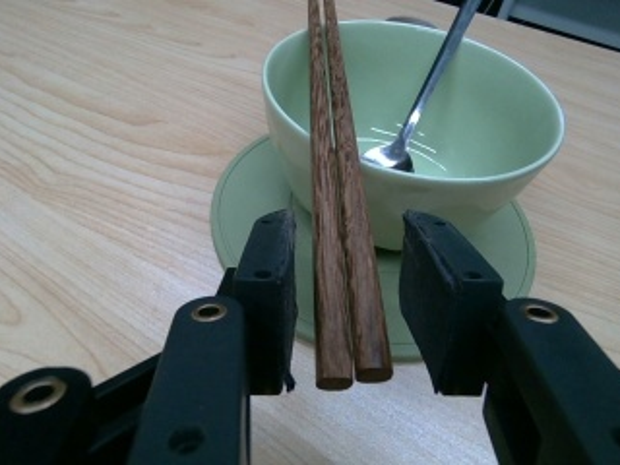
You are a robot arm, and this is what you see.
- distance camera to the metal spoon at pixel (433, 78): 20.2cm
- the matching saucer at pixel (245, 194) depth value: 21.2cm
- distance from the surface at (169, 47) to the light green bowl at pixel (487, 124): 24.2cm
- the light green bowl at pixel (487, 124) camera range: 20.4cm
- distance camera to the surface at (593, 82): 34.2cm
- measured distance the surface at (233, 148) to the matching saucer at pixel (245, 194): 4.5cm
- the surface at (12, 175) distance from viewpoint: 21.4cm
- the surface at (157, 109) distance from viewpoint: 26.4cm
